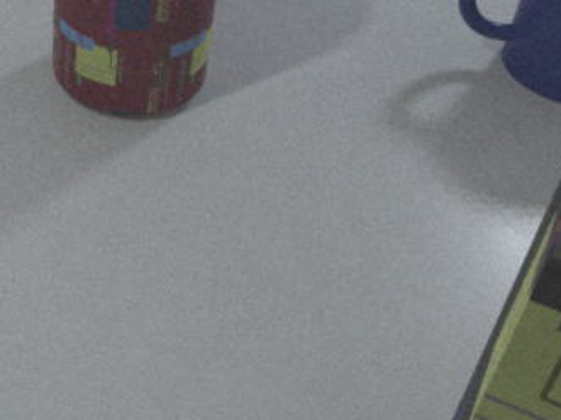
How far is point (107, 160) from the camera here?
530 millimetres

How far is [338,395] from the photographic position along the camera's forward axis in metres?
0.448

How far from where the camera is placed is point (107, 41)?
1.706ft

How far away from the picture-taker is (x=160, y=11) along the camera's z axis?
510 mm
